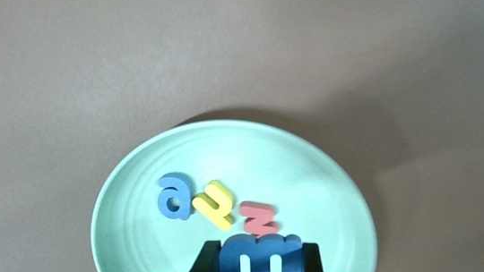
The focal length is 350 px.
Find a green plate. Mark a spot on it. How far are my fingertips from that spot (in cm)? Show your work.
Where the fingertips would meet: at (260, 271), depth ≈ 16.4 cm
Green plate: at (263, 163), depth ≈ 24.0 cm
Ahead = object depth − fingertip depth = 24.0 − 16.4 = 7.6 cm
Right of the fingertips ≈ -0.3 cm
Down from the fingertips ≈ -4.7 cm
Total distance = √(ahead² + right² + down²) = √(7.6² + (-0.3)² + (-4.7)²) = 8.9 cm
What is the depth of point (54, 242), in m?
0.274
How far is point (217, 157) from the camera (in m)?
0.241
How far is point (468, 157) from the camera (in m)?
0.242
